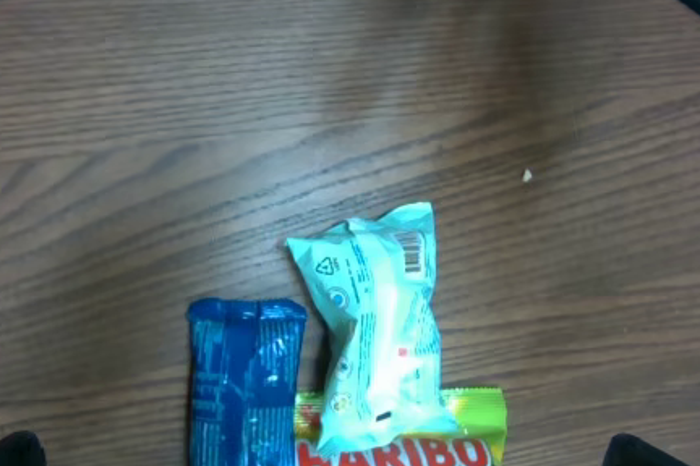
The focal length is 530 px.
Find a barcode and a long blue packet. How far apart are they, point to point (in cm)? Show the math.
Barcode: at (407, 238), depth ≈ 27.8 cm
Long blue packet: at (245, 332), depth ≈ 27.4 cm
Difference across the image ≈ 9.8 cm
Depth difference = 27.8 − 27.4 = 0.4 cm
Total distance = √(difference across the image² + depth difference²) = √(9.8² + 0.4²) = 9.8 cm
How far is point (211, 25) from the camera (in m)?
0.282
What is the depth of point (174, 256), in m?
0.284
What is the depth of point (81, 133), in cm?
27.3
